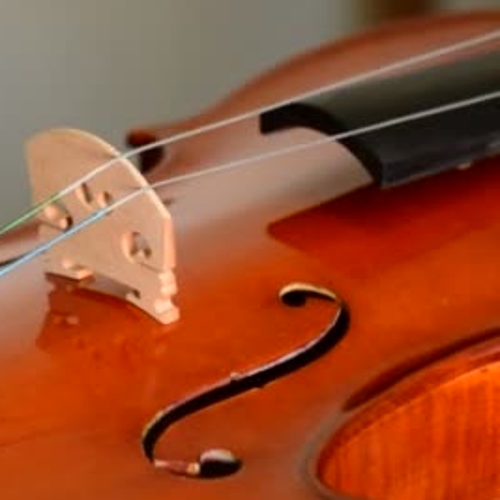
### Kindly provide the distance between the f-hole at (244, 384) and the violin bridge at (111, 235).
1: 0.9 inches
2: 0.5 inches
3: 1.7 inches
3

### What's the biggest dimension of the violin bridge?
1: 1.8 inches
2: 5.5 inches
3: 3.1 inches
1

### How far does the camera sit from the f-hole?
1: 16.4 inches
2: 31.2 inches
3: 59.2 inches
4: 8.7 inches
1

